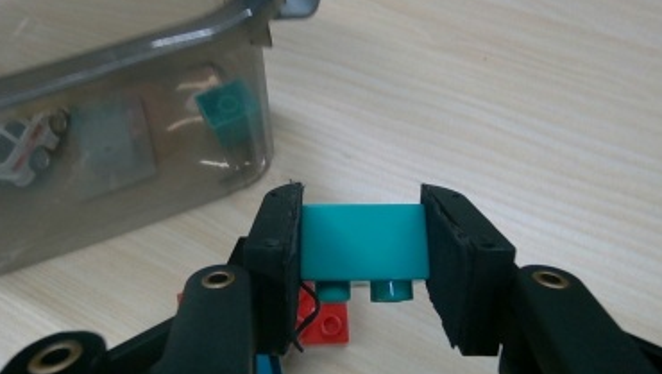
[INFO] distance camera to the teal brick at pixel (362, 240) (cm): 9
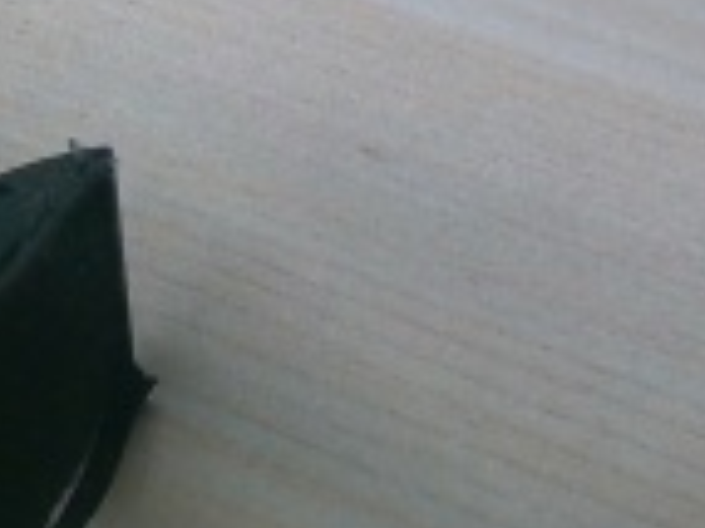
[INFO] distance camera to pixel (382, 461) (cm): 10
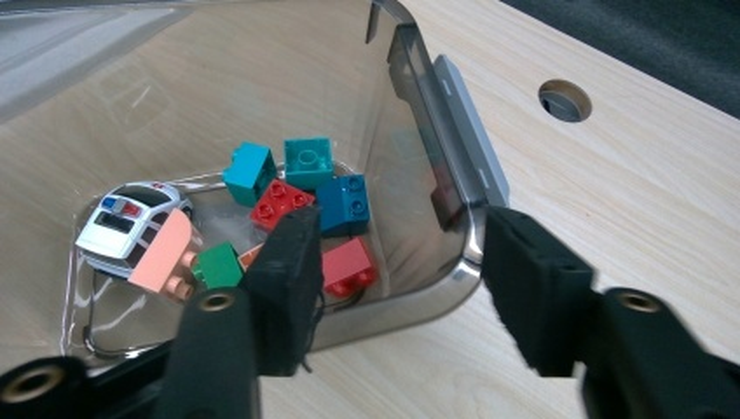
[INFO] distance camera to the bin wall at pixel (437, 166) (cm): 15
